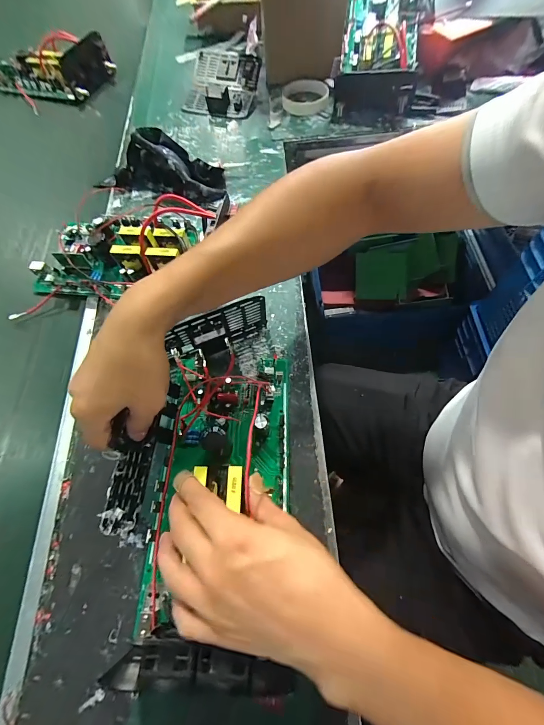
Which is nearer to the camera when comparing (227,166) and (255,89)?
(227,166)

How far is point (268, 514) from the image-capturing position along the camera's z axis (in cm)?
23.9

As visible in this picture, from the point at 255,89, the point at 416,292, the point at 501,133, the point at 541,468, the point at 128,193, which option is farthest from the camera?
the point at 416,292

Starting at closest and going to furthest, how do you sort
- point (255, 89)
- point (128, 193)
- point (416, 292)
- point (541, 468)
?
1. point (541, 468)
2. point (128, 193)
3. point (255, 89)
4. point (416, 292)

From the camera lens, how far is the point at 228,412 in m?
0.341

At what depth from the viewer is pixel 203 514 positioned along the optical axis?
222 mm

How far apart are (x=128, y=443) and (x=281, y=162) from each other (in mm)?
498

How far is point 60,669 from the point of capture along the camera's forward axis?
0.261 metres

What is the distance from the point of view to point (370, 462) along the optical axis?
508 mm

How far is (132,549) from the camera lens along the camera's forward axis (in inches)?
11.63

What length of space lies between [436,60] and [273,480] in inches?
31.58

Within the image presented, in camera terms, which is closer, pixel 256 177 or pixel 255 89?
pixel 256 177

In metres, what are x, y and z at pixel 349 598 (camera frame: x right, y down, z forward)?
(0.047, 0.142, 0.187)

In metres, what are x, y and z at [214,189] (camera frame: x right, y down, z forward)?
(-0.089, -0.269, 0.482)

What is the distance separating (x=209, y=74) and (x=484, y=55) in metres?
0.503

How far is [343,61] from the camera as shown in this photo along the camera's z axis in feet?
1.845

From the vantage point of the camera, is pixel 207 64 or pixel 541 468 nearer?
pixel 541 468

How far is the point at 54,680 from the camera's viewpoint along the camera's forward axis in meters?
0.258

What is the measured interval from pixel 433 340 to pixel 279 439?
3.076 feet

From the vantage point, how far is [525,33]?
0.522 meters

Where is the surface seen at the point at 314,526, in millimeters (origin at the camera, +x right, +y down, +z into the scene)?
(41, 159, 300)

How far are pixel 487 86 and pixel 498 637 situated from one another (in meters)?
0.876

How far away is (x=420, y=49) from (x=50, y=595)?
0.964 m
